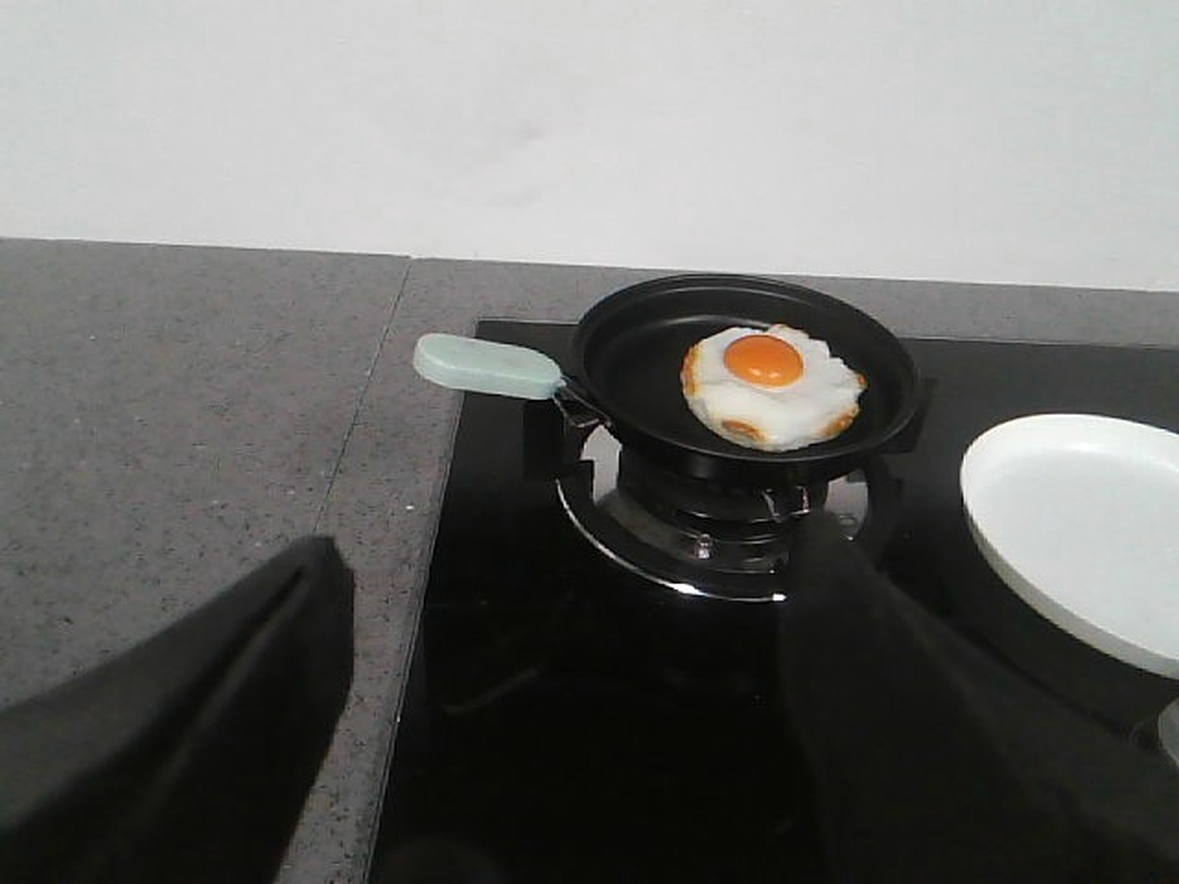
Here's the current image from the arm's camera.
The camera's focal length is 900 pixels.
what's the real distance the egg seen at (767,387) to the pan seen at (632,339)
I need it in centimeters. Reply in plain English.
Best guess: 8.1 cm.
Can you estimate how long the pale green handle seen at (461,363) is in centimeters? Reply in plain English.
around 6.3 cm
closest to cam between the pale green handle seen at (461,363) and the egg? Reply in plain English.
The nearer one is the pale green handle.
